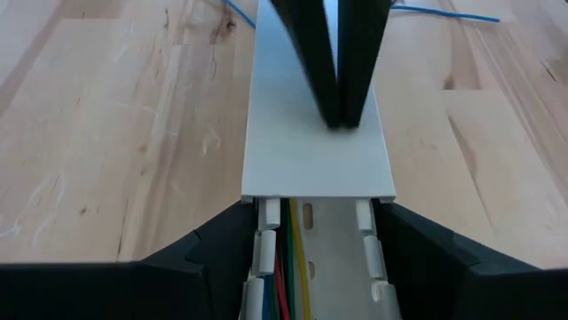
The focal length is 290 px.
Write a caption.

A gripper handles a flat white cover over a wire-filled channel on a wooden table.

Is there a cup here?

No, there isn't.

distance camera the spot at pixel (242, 90)

Approximately 18.1 centimeters.

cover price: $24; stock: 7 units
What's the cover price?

$24

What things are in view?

A wooden surface, a pale slotted channel with colored wires, a flat white cover, a blue wire, and black gripper parts.

Which sits further from the lens, the desk seen at (114, 133) or the flat white cover seen at (302, 152)?

The desk.

